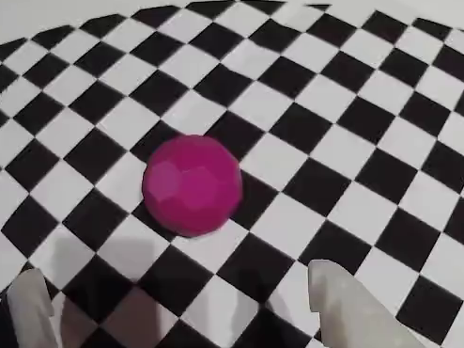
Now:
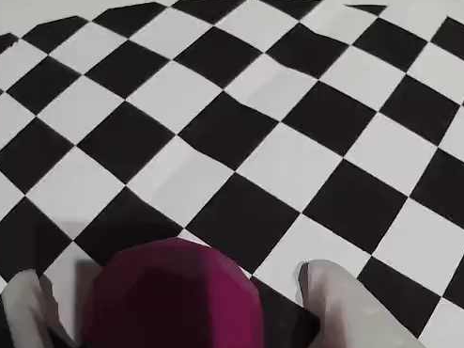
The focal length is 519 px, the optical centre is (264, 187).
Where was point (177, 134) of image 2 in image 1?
[191, 89]
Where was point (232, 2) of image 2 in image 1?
[225, 5]
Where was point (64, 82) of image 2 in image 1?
[115, 57]
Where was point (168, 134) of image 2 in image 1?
[186, 89]
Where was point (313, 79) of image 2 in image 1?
[277, 55]
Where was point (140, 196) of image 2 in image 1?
[170, 124]
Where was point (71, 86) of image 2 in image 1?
[120, 60]
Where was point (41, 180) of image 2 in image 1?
[105, 117]
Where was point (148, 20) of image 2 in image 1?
[169, 17]
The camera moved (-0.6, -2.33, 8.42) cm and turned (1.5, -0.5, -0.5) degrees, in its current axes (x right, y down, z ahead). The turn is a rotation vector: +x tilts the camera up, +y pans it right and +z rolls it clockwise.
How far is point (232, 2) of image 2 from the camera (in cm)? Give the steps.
In image 1: (225, 5)
Lens distortion: too large to triangulate
Estimated depth ≈ 16.9 cm
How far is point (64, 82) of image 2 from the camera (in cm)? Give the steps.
In image 1: (115, 57)
Lens distortion: too large to triangulate
Estimated depth ≈ 14.8 cm
